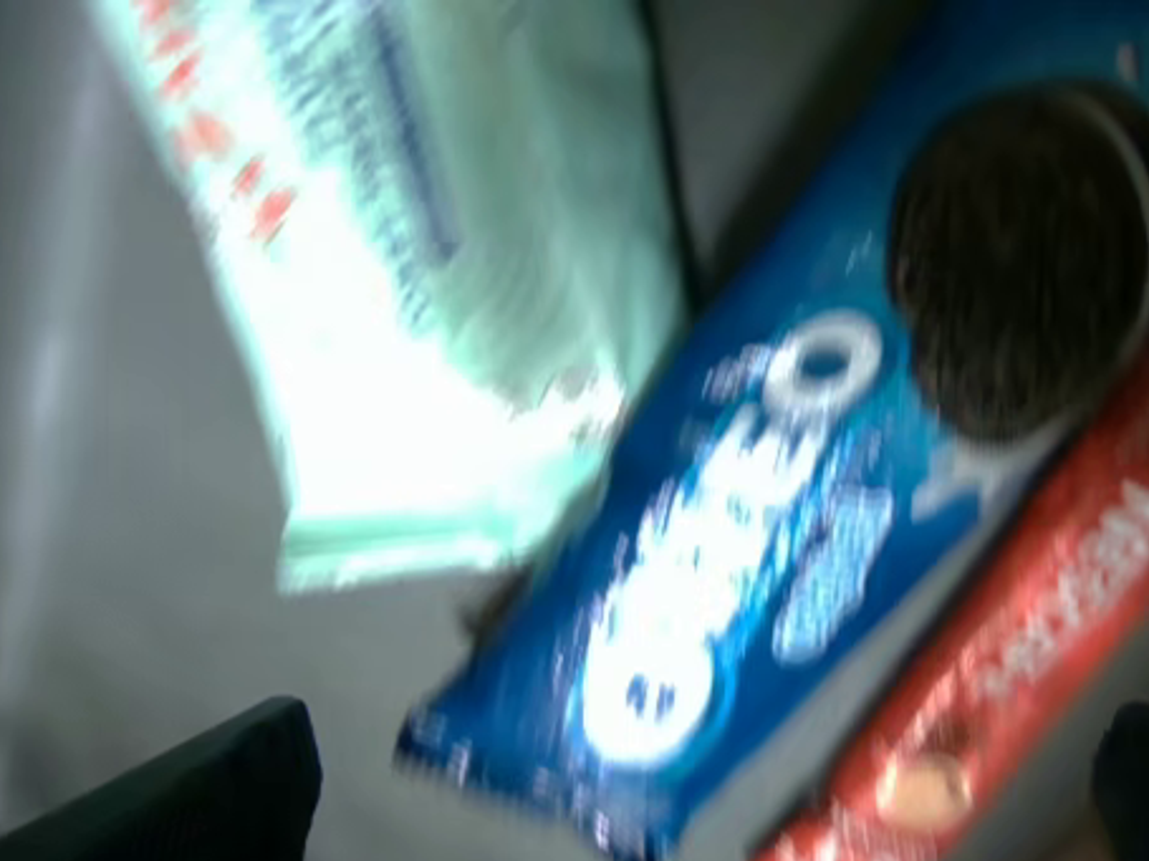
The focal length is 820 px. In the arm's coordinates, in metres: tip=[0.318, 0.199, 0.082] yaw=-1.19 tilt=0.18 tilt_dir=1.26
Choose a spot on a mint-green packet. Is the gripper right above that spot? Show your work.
Mint-green packet: pixel (410, 142)
Spot straight below the gripper: (726, 599)
Error right in the picture ≈ -0.045 m
Error up in the picture ≈ 0.067 m
Picture right, in the arm's axes = (cos(yaw), sin(yaw)) = (cos(-1.19), sin(-1.19)) = (0.372, -0.928)
Picture up, in the arm's axes = (-sin(yaw), cos(yaw)) = (0.928, 0.372)
Move = error right × picture right + error up × picture up = -0.045 × (0.372, -0.928) + 0.067 × (0.928, 0.372) = (0.045, 0.067) m
Goal = tip + move = (0.318, 0.199) + (0.045, 0.067) = (0.363, 0.266) m
Length of the move = √(0.045² + 0.067²) = 0.081 m
Lined up (within 0.02 m)? 0.081 ≥ 0.02, so no
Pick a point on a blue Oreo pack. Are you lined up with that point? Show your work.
Blue Oreo pack: pixel (799, 493)
Spot straight below the gripper: (726, 599)
Error right in the picture ≈ 0.011 m
Error up in the picture ≈ 0.018 m
Picture right, in the arm's axes = (cos(yaw), sin(yaw)) = (cos(-1.19), sin(-1.19)) = (0.372, -0.928)
Picture up, in the arm's axes = (-sin(yaw), cos(yaw)) = (0.928, 0.372)
Move = error right × picture right + error up × picture up = 0.011 × (0.372, -0.928) + 0.018 × (0.928, 0.372) = (0.021, -0.004) m
Goal = tip + move = (0.318, 0.199) + (0.021, -0.004) = (0.339, 0.195) m
Length of the move = √(0.021² + (-0.004)²) = 0.021 m
Lined up (within 0.02 m)? 0.021 ≥ 0.02, so no
